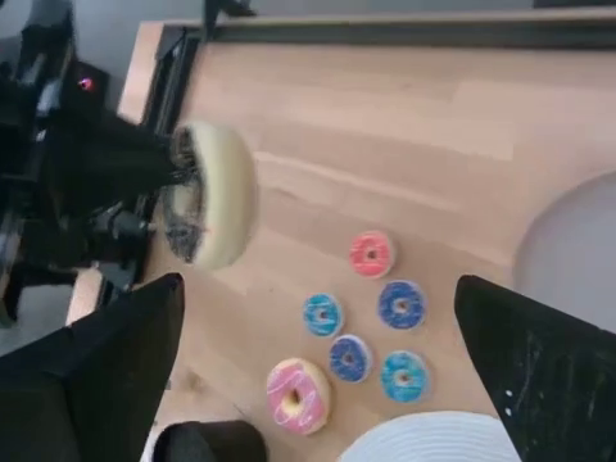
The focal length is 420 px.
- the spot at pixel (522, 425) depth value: 8cm.
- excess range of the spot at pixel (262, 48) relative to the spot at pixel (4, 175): 40cm.
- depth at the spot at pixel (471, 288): 10cm.
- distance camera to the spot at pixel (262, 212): 55cm.
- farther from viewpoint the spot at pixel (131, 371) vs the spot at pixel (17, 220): The spot at pixel (17, 220).
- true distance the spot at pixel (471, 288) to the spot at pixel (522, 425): 3cm.
